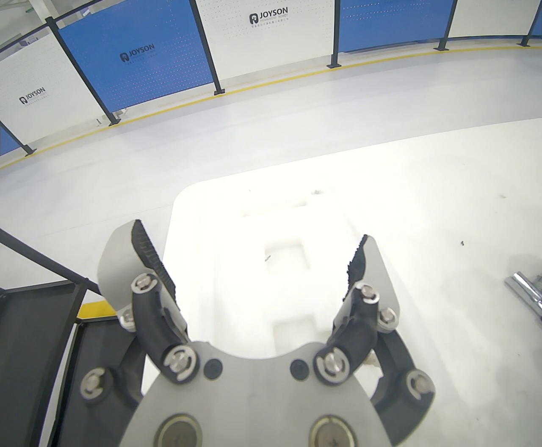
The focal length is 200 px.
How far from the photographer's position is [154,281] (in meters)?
0.084

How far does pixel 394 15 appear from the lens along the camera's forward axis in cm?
205.2

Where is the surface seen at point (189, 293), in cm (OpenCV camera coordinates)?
(-8.4, 8.0, 24.2)

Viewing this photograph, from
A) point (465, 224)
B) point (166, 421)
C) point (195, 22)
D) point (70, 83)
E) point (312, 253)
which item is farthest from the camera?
point (70, 83)

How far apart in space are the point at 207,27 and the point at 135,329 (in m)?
2.826

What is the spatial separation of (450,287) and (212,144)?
1.843m

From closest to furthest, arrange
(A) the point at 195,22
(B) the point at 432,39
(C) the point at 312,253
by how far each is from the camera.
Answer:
(C) the point at 312,253
(A) the point at 195,22
(B) the point at 432,39

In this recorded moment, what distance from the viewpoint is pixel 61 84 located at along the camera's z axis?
6.843 feet

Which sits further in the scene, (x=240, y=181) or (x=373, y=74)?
(x=373, y=74)

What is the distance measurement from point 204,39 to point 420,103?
2.184m

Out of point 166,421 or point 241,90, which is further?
point 241,90

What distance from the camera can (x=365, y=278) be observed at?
0.090 metres

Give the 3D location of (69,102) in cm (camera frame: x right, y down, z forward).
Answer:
(-227.7, -150.4, 224.6)

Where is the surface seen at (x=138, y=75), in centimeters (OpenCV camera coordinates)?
(-134.1, -168.8, 215.3)

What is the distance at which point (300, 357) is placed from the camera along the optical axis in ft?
0.203

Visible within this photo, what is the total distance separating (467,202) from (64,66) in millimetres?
3400

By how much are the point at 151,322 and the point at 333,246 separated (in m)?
0.201

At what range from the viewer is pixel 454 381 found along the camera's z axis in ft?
0.538

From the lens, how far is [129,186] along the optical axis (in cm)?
161.3

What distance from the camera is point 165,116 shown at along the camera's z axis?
92.09 inches

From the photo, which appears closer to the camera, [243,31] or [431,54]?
[243,31]

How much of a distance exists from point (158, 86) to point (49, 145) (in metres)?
1.809

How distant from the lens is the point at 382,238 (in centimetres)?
26.4
